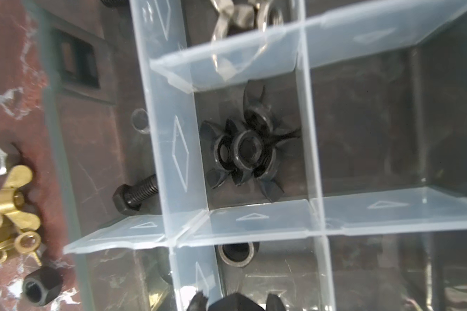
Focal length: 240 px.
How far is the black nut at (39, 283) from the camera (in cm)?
17.6
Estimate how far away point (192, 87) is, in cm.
14.0
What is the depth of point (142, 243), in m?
0.109
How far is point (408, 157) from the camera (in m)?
0.133
